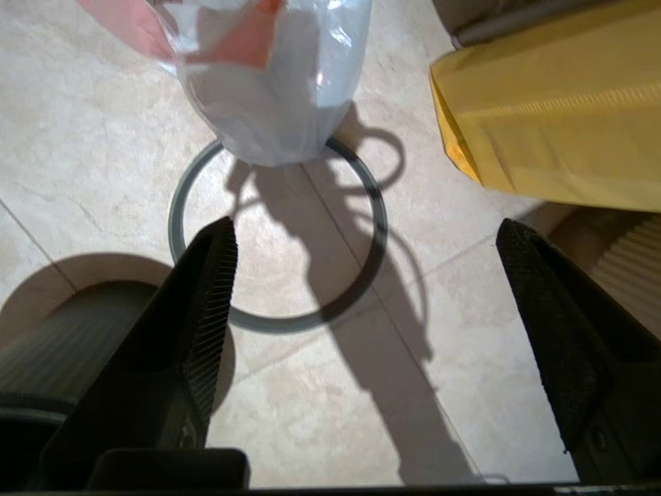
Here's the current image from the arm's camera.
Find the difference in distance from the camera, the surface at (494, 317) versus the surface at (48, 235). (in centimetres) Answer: roughly 12.1 cm
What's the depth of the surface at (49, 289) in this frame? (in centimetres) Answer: roughly 52.2 cm
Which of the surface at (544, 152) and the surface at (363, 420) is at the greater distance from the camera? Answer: the surface at (363, 420)
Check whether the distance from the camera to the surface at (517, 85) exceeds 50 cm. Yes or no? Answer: no
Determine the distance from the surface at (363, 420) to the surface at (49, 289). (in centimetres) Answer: roughly 44.5 cm
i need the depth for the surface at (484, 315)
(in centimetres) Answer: roughly 61.9 cm
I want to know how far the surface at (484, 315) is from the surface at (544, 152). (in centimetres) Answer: roughly 31.4 cm
